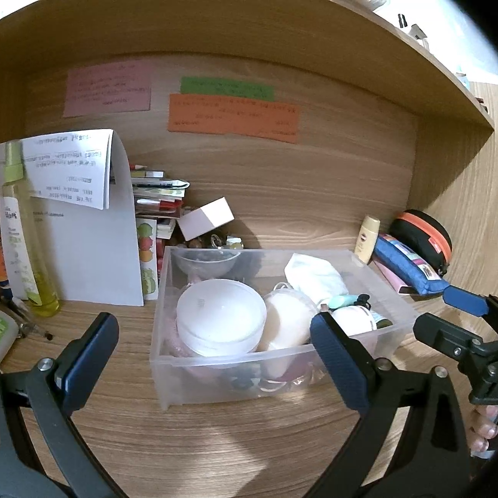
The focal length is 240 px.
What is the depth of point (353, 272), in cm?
28.6
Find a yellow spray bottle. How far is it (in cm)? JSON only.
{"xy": [23, 238], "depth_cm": 19.3}
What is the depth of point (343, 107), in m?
0.32
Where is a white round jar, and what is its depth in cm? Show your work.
Pixel: (221, 314)
Edges: (176, 317), (266, 317)
Size in pixels = 266 - 176 = 90 px
True size ≈ 6.2 cm
Distance from the camera = focal length × true size / size in pixels = 240 × 6.2 / 90 = 16.5 cm
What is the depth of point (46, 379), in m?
0.06
